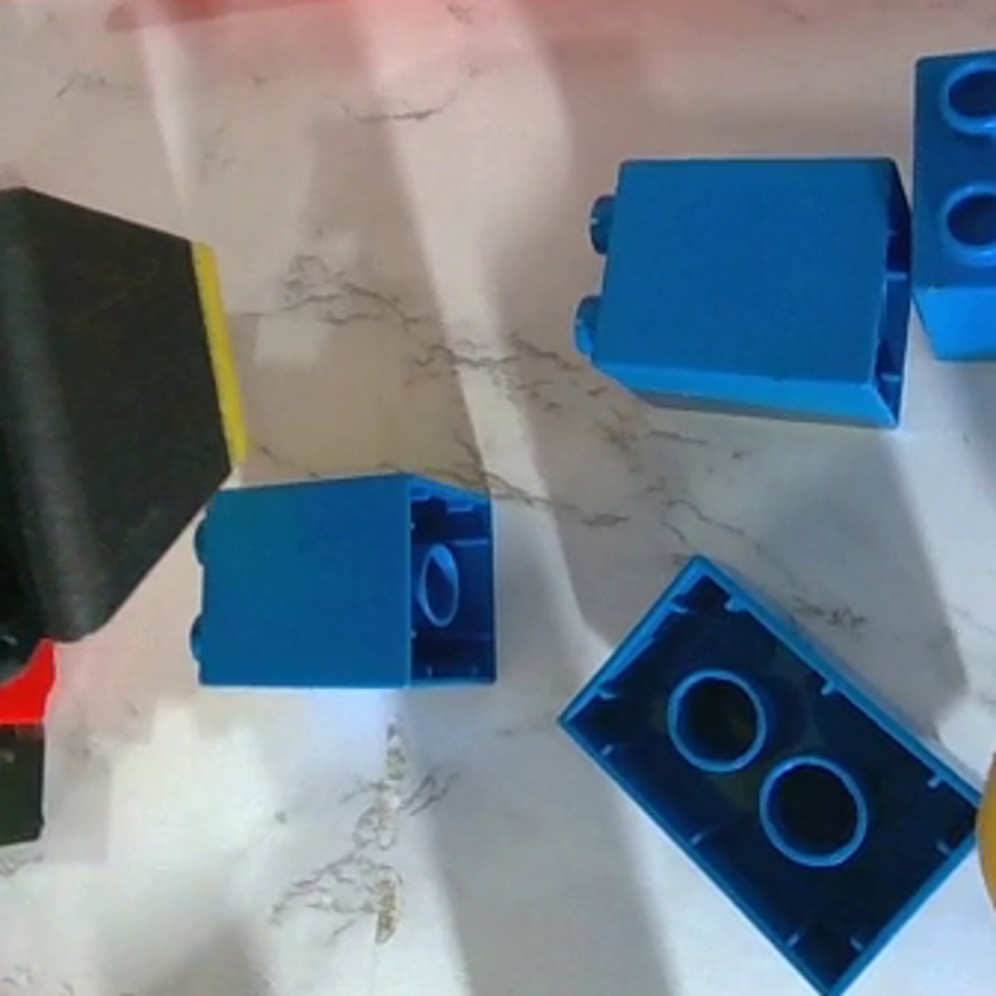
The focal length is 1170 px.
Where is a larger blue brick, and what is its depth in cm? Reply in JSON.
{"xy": [808, 802], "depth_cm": 15.1}
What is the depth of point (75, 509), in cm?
15.0
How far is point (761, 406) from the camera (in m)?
0.175
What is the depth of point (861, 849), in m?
0.145
